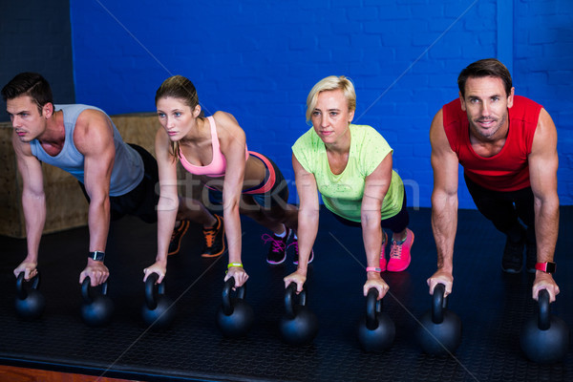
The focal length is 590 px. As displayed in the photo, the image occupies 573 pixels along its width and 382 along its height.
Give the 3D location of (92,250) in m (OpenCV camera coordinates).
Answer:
(-0.76, 0.23, 2.34)

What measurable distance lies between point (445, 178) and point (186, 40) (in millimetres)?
2884

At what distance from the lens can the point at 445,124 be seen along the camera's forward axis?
2.06m

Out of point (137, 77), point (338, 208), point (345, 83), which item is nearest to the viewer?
point (345, 83)

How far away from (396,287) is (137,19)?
3111mm

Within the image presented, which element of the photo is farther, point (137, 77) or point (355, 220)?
point (137, 77)

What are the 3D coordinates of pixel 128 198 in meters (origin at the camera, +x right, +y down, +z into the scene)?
(-0.75, 0.03, 2.81)

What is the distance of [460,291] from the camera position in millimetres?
2396

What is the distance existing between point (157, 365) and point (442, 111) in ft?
4.21

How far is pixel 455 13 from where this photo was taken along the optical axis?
12.4 ft

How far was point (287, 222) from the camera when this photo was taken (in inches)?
115

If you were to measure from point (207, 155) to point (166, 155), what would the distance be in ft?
0.60

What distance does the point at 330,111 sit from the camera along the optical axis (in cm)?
203

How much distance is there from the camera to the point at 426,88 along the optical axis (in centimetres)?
395

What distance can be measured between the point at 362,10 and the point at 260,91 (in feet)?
3.01

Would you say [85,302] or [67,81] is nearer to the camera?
[85,302]

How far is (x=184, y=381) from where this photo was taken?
1.78 m

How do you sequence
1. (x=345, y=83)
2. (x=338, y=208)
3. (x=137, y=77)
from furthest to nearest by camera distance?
(x=137, y=77)
(x=338, y=208)
(x=345, y=83)

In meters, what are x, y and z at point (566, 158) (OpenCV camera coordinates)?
(1.80, -0.21, 3.82)

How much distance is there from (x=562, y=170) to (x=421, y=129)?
36.9 inches

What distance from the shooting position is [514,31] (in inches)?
148

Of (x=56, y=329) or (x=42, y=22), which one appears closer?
(x=56, y=329)

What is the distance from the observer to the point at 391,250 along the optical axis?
2.74 meters
